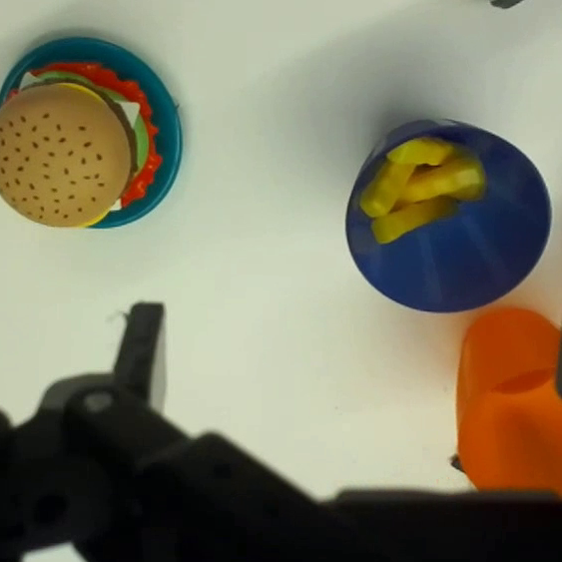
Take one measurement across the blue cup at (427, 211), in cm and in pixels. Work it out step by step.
Real size ≈ 8.1 cm
Edge pixels: (353, 184), (542, 254)
Apparent size = √((542 - 353)² + (254 - 184)²) = 202 px
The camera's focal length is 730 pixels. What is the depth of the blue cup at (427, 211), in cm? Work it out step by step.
Distance from the camera = focal length · real size / apparent size = 730 · 8.1 / 202 = 29.3 cm
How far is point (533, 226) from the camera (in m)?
0.292
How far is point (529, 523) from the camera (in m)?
0.091
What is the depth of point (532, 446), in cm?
36.8
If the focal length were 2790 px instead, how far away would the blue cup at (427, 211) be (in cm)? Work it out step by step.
Distance from the camera = focal length · real size / apparent size = 2790 · 8.1 / 202 = 111.9 cm
